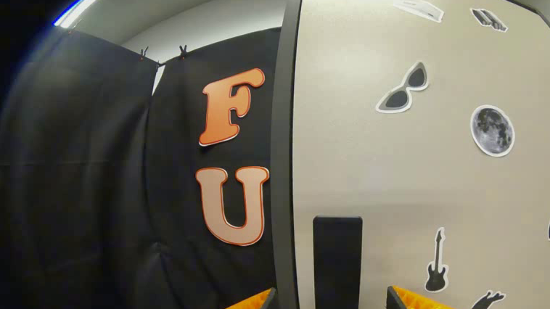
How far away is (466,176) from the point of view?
130 mm

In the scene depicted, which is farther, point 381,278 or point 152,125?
point 152,125

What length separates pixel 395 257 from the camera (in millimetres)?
138

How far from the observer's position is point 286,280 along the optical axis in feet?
0.529

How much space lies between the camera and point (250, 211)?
73.8cm

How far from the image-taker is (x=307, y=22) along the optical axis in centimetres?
19.7

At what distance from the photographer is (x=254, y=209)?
73.4 centimetres

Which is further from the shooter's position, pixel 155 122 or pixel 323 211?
pixel 155 122

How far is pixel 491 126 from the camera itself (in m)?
0.126

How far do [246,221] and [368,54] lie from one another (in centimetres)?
68.5

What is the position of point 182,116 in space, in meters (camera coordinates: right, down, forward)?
(-0.403, -0.198, 0.967)

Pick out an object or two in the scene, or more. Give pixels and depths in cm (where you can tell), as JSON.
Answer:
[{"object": "long black handle", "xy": [337, 285]}, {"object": "shoe cabinet door", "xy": [440, 176], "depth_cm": 13.7}]

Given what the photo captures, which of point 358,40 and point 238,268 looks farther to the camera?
point 238,268

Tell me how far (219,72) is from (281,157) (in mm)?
917

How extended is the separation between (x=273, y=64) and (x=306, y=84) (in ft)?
2.462

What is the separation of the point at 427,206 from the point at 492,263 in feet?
0.282

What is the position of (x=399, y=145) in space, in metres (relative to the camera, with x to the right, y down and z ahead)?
(0.086, -0.010, 0.152)

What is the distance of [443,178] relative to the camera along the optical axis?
13.6 centimetres
